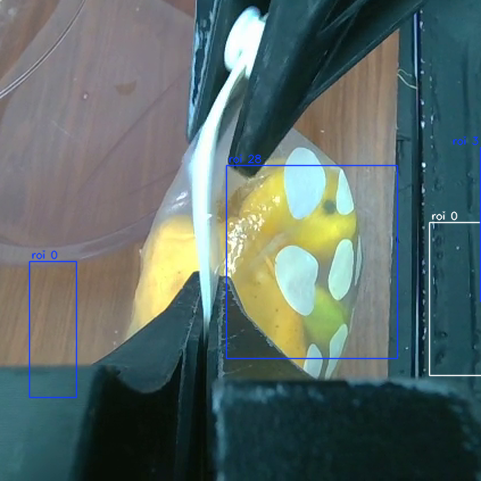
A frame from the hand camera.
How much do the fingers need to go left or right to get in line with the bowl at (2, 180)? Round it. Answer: About 9 inches to the left, I think.
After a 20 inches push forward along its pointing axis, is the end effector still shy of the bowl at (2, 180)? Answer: nope
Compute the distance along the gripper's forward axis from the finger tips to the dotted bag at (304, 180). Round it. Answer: About 2 inches along the axis.
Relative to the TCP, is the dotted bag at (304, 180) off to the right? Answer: yep
